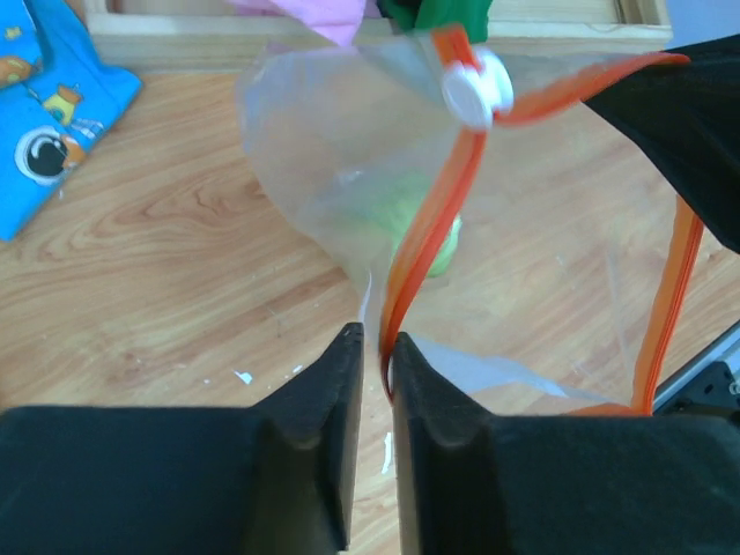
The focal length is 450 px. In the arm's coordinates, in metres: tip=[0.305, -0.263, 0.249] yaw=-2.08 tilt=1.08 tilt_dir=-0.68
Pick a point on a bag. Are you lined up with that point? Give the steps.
Bag: pixel (535, 282)
Spot straight below the gripper: (287, 351)
Offset right in the picture ≈ 0.244 m
Offset up in the picture ≈ 0.076 m
Picture right, in the arm's axes = (cos(yaw), sin(yaw)) = (cos(-2.08), sin(-2.08)) = (-0.487, -0.873)
Picture up, in the arm's axes = (-sin(yaw), cos(yaw)) = (0.873, -0.487)
Move = offset right × picture right + offset up × picture up = 0.244 × (-0.487, -0.873) + 0.076 × (0.873, -0.487) = (-0.052, -0.250) m
Target = tip + move = (0.305, -0.263) + (-0.052, -0.250) = (0.253, -0.513) m
Length of the move = √((-0.052)² + (-0.250)²) = 0.255 m
Lined up (within 0.02 m)? 0.255 ≥ 0.02, so no
